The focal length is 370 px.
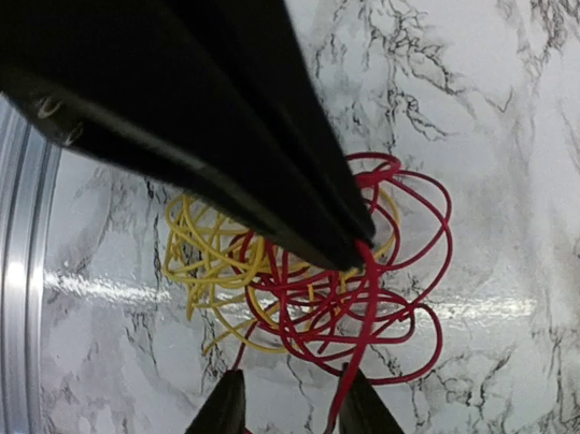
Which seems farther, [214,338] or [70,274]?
[70,274]

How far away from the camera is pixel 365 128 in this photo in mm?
169

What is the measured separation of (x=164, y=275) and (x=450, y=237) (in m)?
0.135

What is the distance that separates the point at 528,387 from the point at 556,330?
29 millimetres

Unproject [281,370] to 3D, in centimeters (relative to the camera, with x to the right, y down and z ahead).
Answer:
(-0.4, 6.8, 15.6)

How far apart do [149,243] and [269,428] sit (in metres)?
0.107

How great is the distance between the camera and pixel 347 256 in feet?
0.232

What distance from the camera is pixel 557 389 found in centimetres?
13.0

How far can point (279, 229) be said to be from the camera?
0.063 metres

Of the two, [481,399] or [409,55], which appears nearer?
[481,399]

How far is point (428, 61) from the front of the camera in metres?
0.170

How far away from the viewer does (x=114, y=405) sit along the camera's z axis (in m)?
0.166

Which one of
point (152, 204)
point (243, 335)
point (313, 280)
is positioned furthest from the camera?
point (152, 204)

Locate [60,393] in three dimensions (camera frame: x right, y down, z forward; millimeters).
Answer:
(-134, 106, 172)

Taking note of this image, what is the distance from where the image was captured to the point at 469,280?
148 mm

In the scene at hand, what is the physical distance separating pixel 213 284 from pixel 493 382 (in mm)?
135

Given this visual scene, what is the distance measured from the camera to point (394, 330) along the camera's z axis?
150 mm

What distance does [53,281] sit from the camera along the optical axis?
18.6 centimetres

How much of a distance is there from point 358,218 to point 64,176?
20.0cm

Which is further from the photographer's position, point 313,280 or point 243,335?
point 243,335

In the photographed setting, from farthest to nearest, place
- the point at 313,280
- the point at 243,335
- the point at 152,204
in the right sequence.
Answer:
the point at 152,204 → the point at 243,335 → the point at 313,280

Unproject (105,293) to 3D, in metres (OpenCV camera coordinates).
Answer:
(-0.097, 0.042, 0.178)
